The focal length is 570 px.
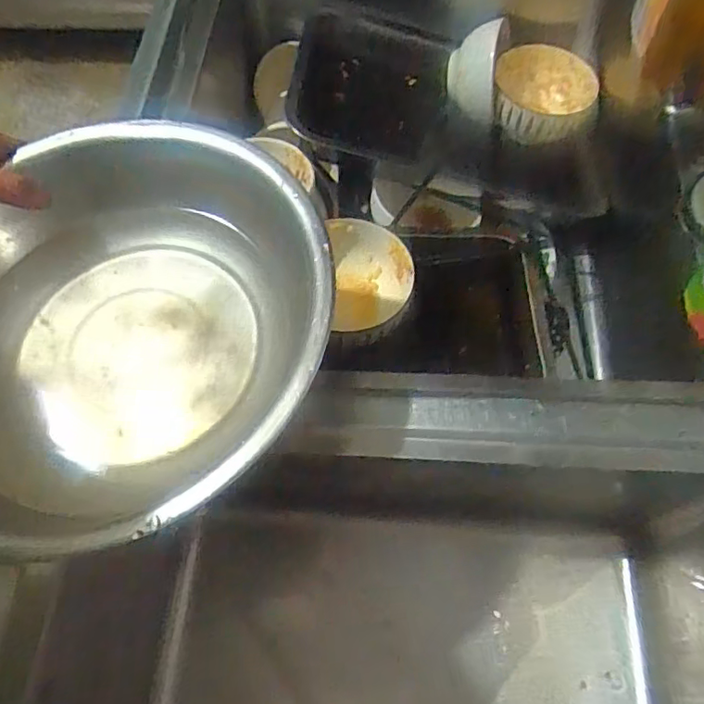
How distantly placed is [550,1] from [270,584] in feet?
2.27

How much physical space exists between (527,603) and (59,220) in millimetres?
480

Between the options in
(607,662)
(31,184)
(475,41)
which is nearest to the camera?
(31,184)

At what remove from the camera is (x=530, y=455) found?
351 millimetres

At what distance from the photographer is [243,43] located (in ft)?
2.27

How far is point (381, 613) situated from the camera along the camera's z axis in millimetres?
499

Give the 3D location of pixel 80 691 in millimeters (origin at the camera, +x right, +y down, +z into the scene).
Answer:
(-208, 260, 434)

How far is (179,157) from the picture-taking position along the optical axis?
0.39 metres

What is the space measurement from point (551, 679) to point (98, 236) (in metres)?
0.50

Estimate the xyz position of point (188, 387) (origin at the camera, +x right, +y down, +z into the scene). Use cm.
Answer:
(-11.0, 2.4, 38.1)

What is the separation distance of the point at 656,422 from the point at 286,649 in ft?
1.16

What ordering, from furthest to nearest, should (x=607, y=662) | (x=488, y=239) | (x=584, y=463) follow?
(x=488, y=239) > (x=607, y=662) > (x=584, y=463)

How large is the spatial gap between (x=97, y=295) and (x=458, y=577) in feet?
1.23

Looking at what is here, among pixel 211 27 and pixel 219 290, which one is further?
pixel 211 27

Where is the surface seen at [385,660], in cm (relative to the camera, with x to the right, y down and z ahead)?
(2.9, 26.4, 48.5)

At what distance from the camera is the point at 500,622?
483mm

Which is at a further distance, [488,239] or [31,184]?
[488,239]

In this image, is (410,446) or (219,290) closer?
(410,446)

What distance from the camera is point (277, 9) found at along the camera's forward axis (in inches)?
26.12

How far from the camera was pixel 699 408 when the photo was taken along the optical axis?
35.5cm

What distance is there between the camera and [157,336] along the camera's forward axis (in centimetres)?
39.9

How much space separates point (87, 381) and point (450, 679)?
14.79 inches

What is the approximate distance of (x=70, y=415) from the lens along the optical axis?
366 mm
